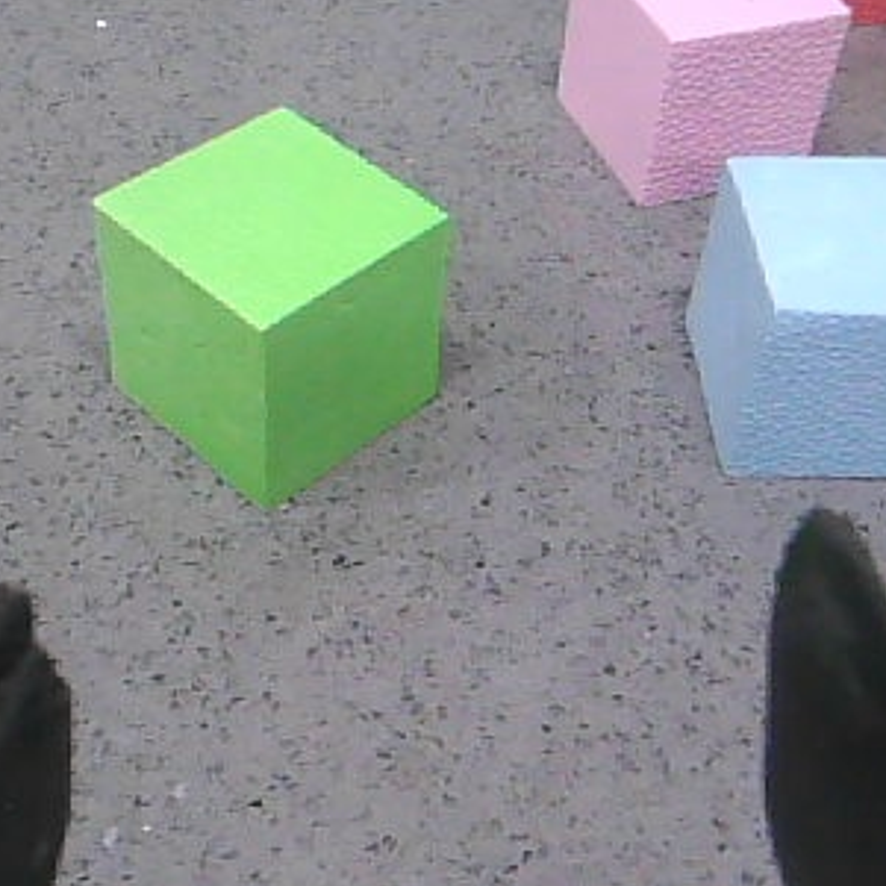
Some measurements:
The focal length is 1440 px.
gripper opening for the green cube located at (275, 295): 9.2 cm
distance from camera to the green cube located at (275, 295): 31.6 cm
